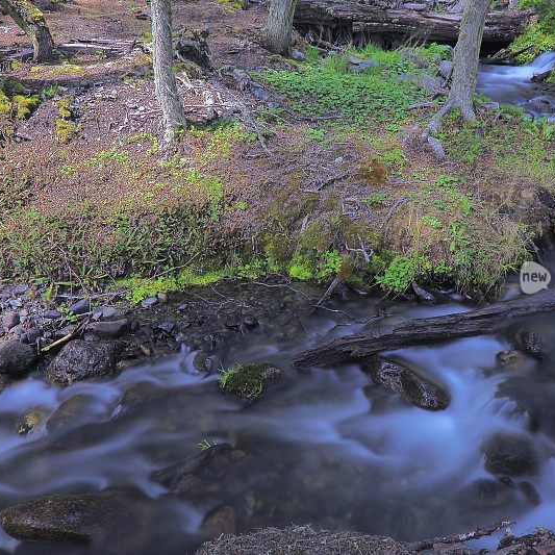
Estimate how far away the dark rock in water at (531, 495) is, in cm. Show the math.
Edges: (521, 480), (538, 505)
Physical span ≈ 25.1 cm
Apparent span = √((538 − 521)² + (505 − 480)²) = 30 px
Focal length ≈ 530 px
Distance = focal length × physical span / apparent span = 530 × 25.1 / 30 = 443.4 cm
